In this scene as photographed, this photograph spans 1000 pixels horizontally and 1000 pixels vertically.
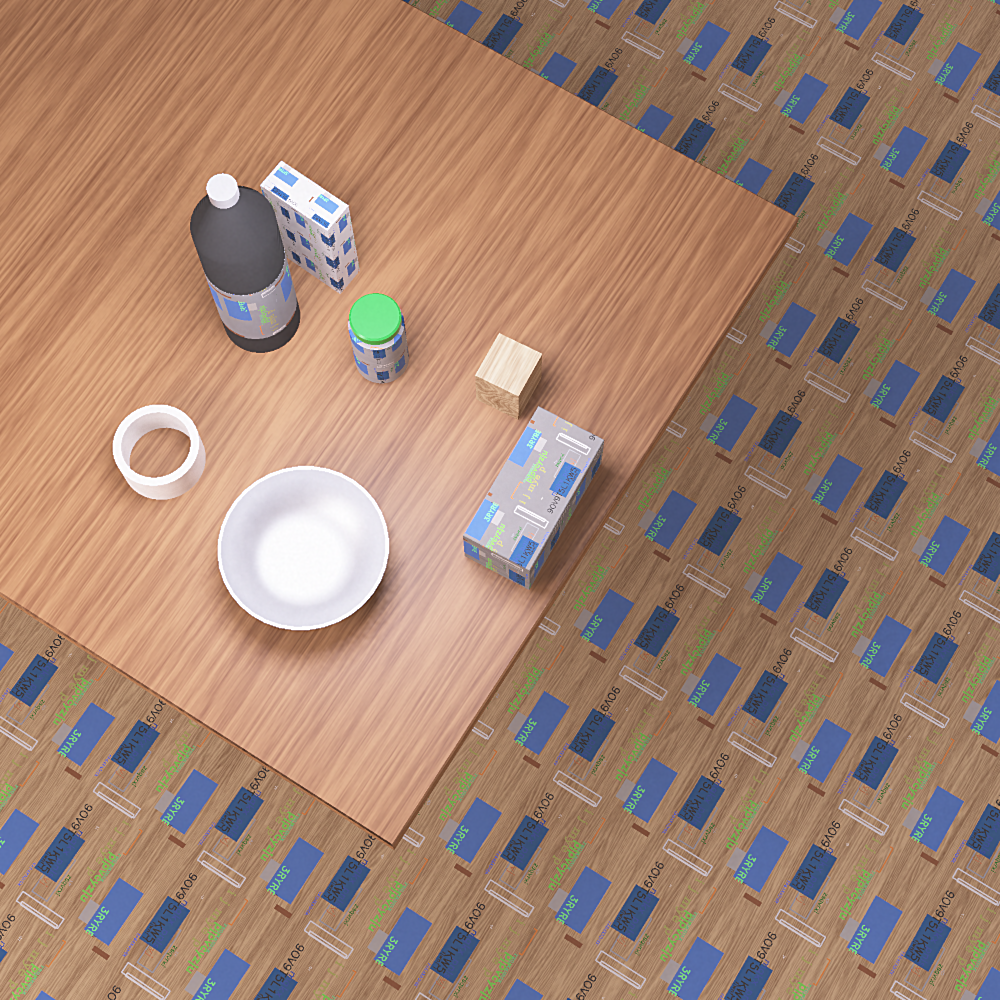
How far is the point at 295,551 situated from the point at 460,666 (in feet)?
0.723

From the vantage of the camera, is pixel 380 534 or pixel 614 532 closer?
pixel 380 534

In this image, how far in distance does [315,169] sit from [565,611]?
823 mm

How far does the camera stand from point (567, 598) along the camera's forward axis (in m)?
2.739

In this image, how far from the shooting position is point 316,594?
2035mm

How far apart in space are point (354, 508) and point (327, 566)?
0.069 m

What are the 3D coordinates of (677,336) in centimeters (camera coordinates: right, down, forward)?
(20.1, -18.5, 213.3)

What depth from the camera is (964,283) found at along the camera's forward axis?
289.4cm

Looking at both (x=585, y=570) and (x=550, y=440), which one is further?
(x=585, y=570)

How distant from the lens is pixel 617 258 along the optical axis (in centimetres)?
216.4

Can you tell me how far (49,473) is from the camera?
2.085 meters

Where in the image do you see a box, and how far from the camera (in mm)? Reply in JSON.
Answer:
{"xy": [313, 227], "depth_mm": 2019}

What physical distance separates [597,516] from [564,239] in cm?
33.7

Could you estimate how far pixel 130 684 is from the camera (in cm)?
270.3

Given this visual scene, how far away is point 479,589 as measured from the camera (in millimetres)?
2040

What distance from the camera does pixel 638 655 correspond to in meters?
2.712

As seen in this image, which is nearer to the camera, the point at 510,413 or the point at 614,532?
the point at 510,413

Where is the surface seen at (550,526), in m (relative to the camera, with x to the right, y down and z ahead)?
(0.053, 0.028, 1.982)
